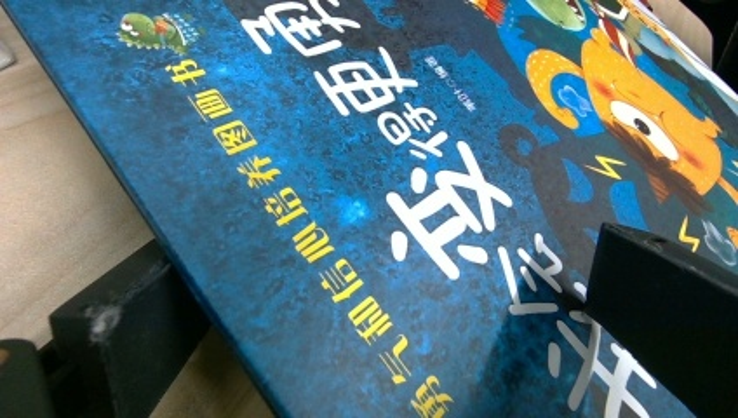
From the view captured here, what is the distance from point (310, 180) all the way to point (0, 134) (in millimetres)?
87

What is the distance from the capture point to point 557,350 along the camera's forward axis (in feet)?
0.278

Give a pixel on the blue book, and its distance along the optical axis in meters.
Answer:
[348,175], 0.085 meters

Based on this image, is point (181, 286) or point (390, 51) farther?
point (390, 51)

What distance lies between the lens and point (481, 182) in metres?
0.099

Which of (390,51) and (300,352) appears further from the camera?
(390,51)

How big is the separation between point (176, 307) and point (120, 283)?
12 mm

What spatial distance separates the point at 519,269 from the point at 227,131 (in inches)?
2.91

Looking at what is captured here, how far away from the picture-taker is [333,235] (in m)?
0.078

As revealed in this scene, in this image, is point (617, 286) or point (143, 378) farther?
point (617, 286)

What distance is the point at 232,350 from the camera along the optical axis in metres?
0.064

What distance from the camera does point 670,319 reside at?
70 millimetres

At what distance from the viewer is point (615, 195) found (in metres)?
0.122

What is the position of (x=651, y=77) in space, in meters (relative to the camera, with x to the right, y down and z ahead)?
(0.142, -0.066, 0.188)

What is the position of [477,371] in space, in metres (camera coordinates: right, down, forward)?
(0.022, 0.033, 0.076)

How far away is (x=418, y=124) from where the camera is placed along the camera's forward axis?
0.329 ft

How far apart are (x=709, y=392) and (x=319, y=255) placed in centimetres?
7.3

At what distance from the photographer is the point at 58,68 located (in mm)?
74
